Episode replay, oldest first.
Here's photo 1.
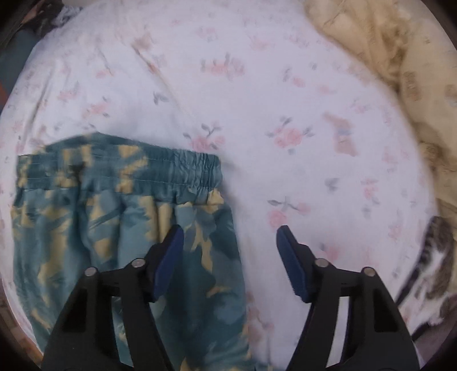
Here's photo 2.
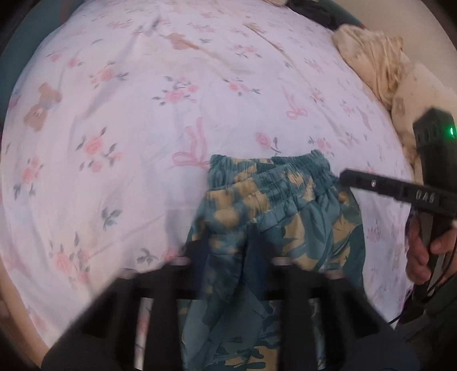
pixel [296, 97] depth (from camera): 0.233m
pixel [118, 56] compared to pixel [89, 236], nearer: pixel [89, 236]
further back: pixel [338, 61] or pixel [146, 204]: pixel [338, 61]
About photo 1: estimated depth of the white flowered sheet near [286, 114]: 0.181m
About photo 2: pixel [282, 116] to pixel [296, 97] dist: 0.061m
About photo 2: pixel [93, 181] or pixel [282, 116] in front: pixel [93, 181]
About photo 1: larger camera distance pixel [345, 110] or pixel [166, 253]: pixel [345, 110]
